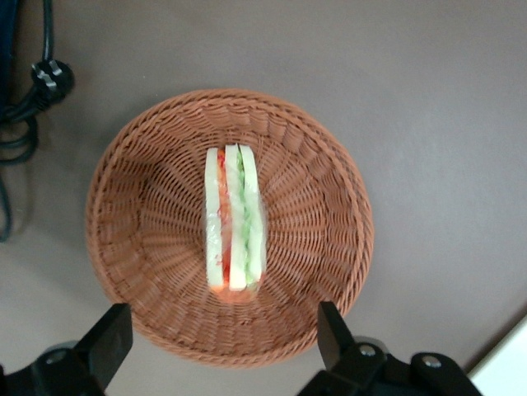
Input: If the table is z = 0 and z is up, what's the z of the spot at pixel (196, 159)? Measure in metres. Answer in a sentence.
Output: The spot at pixel (196, 159) is 0.017 m above the table.
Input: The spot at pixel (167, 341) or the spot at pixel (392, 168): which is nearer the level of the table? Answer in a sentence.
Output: The one that's lower is the spot at pixel (392, 168).
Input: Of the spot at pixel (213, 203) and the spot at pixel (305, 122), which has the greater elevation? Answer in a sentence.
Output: The one that's higher is the spot at pixel (213, 203).
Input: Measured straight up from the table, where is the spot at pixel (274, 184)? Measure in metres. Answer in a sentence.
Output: The spot at pixel (274, 184) is 0.016 m above the table.
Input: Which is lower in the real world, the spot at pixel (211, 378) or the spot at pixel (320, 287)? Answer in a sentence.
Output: The one that's lower is the spot at pixel (211, 378).
